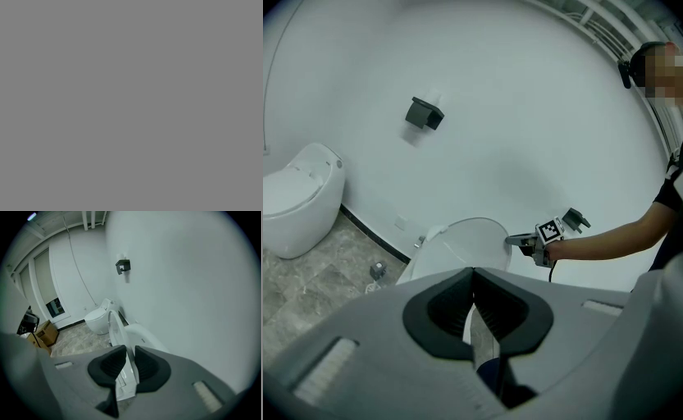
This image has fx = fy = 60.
I'd like to know which is nearer the camera: the white ceramic tank @ column 142, row 336 or pixel column 86, row 312.
The white ceramic tank @ column 142, row 336 is in front.
Pixel column 104, row 281 and pixel column 119, row 262: which one is nearer to the camera?
Should be pixel column 119, row 262.
Need the closer of pixel column 101, row 278 and pixel column 159, row 278 to the camera.
pixel column 159, row 278
